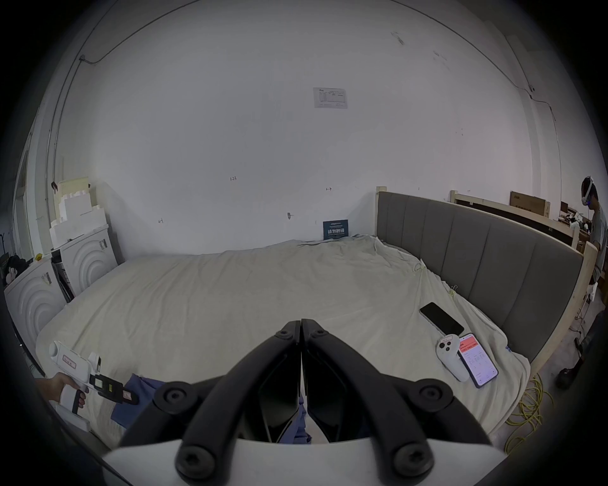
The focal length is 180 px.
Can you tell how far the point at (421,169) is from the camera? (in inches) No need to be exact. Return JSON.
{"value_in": 45}
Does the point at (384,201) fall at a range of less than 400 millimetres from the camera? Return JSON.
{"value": false}
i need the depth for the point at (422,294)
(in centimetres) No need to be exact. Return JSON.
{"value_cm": 52}
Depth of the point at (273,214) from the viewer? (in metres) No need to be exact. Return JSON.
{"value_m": 1.16}
